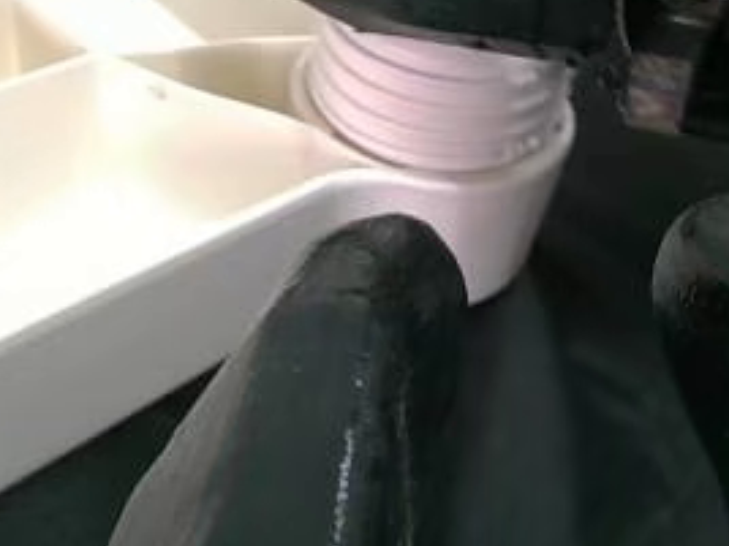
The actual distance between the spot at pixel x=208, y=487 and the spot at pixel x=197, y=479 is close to 0.2 centimeters.
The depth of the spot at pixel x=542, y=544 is 19.2 centimeters.
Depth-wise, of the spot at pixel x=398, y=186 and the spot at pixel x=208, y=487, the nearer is the spot at pixel x=208, y=487.
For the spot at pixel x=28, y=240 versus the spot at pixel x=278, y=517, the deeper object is the spot at pixel x=28, y=240.
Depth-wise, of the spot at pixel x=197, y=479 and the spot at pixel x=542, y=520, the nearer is the spot at pixel x=197, y=479.
